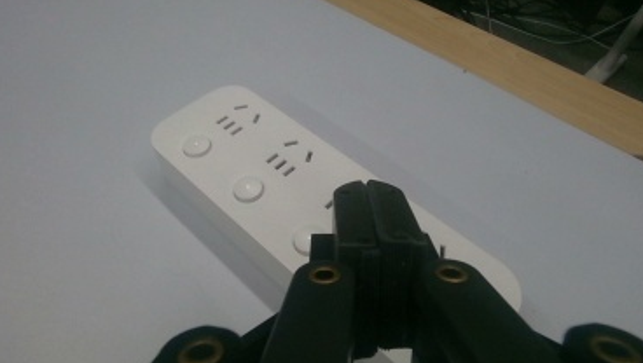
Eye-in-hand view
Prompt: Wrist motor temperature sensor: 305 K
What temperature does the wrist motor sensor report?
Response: The wrist motor sensor reports 305 K.

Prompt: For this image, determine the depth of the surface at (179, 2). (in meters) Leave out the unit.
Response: 0.357

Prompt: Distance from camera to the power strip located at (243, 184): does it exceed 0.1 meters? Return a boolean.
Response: True

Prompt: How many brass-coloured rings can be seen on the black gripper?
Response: There are four brass-coloured rings visible on the gripper.

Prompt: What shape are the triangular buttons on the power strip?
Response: Round.

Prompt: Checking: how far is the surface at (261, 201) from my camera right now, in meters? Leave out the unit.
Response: 0.184

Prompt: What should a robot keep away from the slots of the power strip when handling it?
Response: Keep metal tools and liquids away from the slots, as they could cause a shock or a short circuit.

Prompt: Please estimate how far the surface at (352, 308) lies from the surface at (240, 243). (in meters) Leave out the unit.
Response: 0.141

